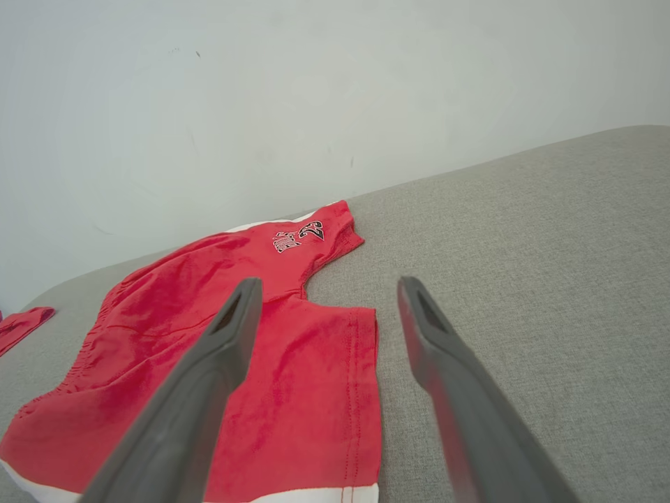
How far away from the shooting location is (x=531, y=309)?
8.98 inches

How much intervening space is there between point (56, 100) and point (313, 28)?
0.466 m

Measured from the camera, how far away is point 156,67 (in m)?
0.540

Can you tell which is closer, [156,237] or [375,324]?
[375,324]

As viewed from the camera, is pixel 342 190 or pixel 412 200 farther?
pixel 342 190

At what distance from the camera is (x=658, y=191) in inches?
11.28

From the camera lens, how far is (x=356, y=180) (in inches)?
24.31

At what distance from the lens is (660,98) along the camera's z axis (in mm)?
498

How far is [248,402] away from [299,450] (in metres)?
0.056

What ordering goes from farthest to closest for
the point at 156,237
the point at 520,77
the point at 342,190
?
the point at 156,237
the point at 342,190
the point at 520,77

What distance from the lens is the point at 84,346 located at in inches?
11.65

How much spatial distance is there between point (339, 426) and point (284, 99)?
1.650 ft

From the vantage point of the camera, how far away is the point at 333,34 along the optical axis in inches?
19.51

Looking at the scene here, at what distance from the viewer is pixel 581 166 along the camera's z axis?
1.169ft

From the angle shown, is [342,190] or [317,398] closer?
[317,398]

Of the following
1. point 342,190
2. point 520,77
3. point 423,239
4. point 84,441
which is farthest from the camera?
point 342,190

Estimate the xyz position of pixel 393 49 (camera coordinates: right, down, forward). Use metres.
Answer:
(0.086, -0.299, 0.499)

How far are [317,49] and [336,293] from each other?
401 mm

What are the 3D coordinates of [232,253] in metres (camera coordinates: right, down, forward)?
(-0.120, 0.002, 0.397)

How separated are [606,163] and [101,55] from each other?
72.4 centimetres

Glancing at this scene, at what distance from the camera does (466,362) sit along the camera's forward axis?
0.075 meters

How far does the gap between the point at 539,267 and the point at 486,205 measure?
106 mm

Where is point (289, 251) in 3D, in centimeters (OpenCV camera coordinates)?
(-4.6, 0.1, 34.9)
